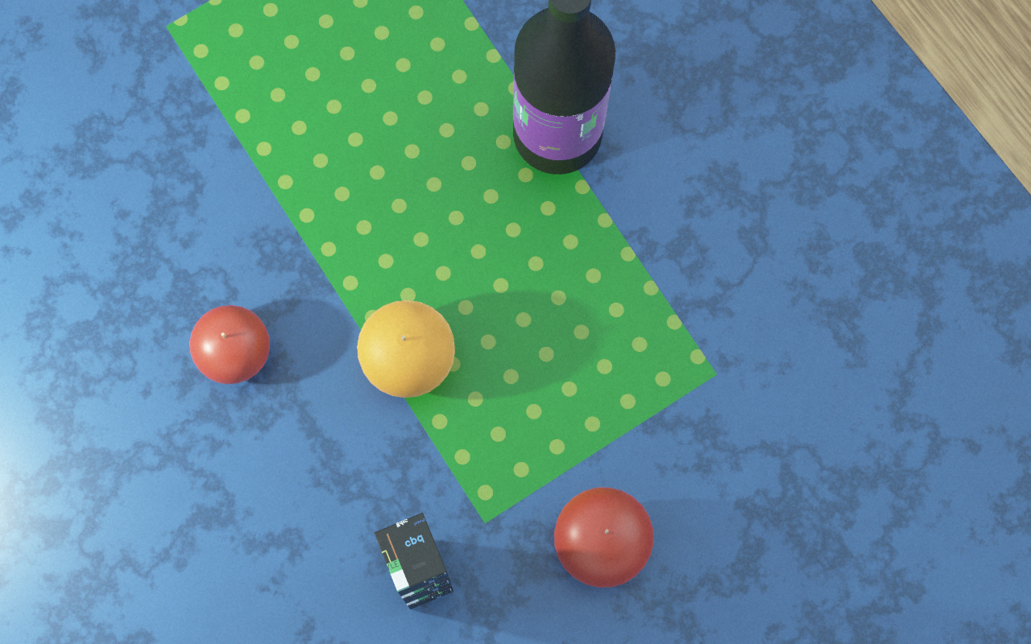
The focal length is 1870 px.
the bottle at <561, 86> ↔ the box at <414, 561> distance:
36 cm
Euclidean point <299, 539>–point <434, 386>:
17 cm
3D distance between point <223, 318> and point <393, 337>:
14 cm
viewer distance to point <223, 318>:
149 cm
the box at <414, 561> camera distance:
132 cm
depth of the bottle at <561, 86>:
138 cm
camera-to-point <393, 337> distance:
147 cm
